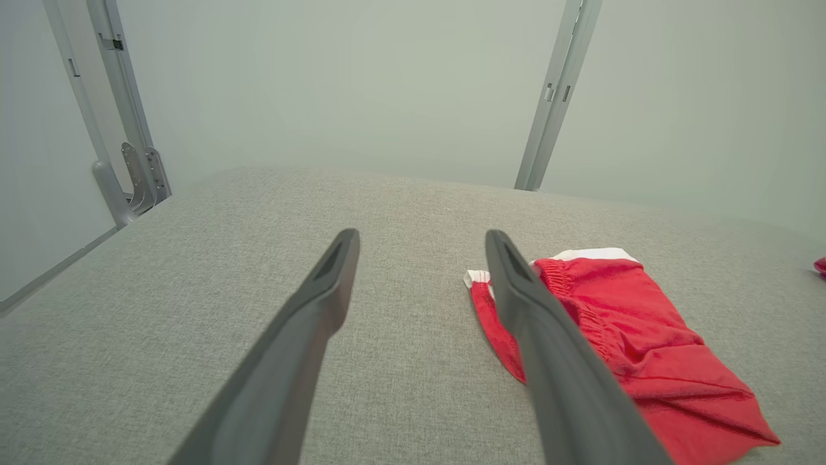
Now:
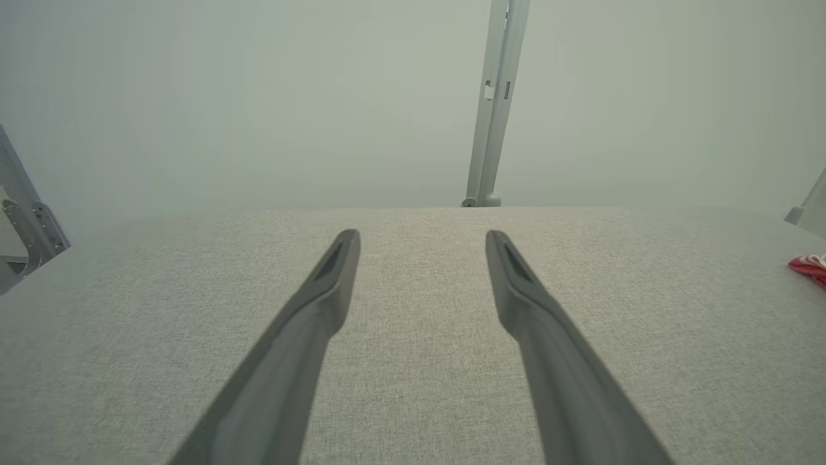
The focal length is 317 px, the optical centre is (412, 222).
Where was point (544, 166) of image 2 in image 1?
[592, 167]
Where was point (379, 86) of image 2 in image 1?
[453, 79]
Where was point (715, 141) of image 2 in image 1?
[763, 163]
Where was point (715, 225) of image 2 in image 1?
[747, 230]
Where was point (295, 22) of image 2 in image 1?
[392, 18]
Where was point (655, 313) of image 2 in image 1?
[677, 279]
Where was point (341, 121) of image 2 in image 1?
[415, 106]
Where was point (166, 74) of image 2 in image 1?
[278, 51]
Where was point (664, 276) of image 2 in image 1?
[689, 258]
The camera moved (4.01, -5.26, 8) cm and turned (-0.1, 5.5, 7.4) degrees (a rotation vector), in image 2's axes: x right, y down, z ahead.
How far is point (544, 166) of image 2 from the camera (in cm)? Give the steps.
In image 1: (592, 167)
Lens distortion: small
Without the rotation = (592, 167) rotated by (0.1, -5.5, -7.4) degrees = (546, 149)
Parallax in y = 149 - 166 = -17 px
Pixels from centre = 149 - 222 = -73 px
Depth = (focal length * move down - pixels from centre * move ahead) / parallax = (317 * (-5.26) - (-73) * 8) / (-17) = (-1667.42 - (-584)) / (-17) = -1083.42 / (-17) = 63.7 cm
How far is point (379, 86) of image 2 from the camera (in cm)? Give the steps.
In image 1: (453, 79)
Lens distortion: small
Without the rotation = (453, 79) rotated by (0.1, -5.5, -7.4) degrees = (404, 77)
Parallax in x = 404 - 379 = 25 px
Pixels from centre = 404 - 412 = -8 px
Depth = (focal length * move right - pixels from centre * move ahead) / parallax = (317 * 4.01 - (-8) * 8) / 25 = (1271.17 - (-64)) / 25 = 1335.17 / 25 = 53.4 cm
